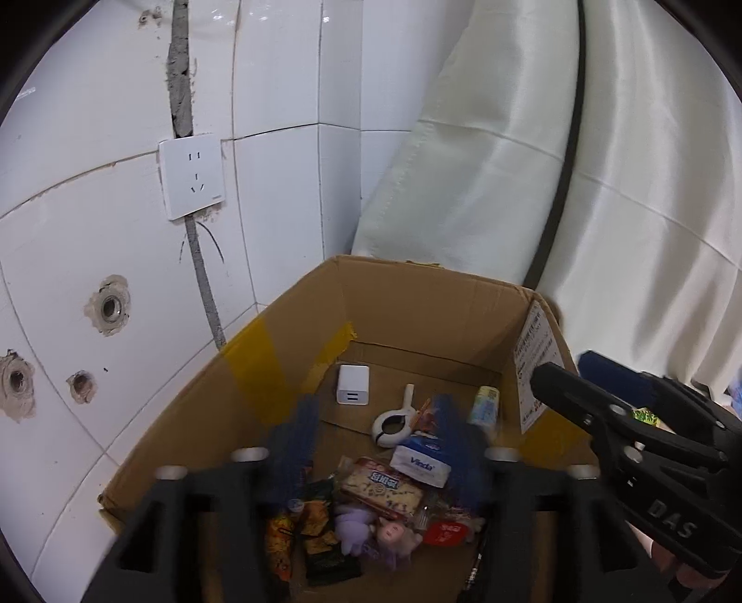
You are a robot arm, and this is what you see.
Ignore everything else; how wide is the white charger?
Edge to edge, the white charger spans 0.038 m.
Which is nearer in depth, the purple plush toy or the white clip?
The nearer to the camera, of the purple plush toy and the white clip, is the purple plush toy.
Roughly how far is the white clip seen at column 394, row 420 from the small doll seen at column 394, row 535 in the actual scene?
A string stretched from the white clip to the small doll would measure 0.138 m.
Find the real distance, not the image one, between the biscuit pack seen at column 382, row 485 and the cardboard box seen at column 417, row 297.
Between the biscuit pack seen at column 382, row 485 and the cardboard box, the distance is 0.205 m.
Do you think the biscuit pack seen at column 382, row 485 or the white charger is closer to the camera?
Of the white charger and the biscuit pack seen at column 382, row 485, the one nearer the lens is the biscuit pack.
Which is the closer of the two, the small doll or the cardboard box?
Comparing the small doll and the cardboard box, the smaller distance from the camera belongs to the small doll.
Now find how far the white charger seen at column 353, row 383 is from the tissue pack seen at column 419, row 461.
Measured in 3D, the distance from the tissue pack seen at column 419, row 461 to the white charger is 0.141 m.
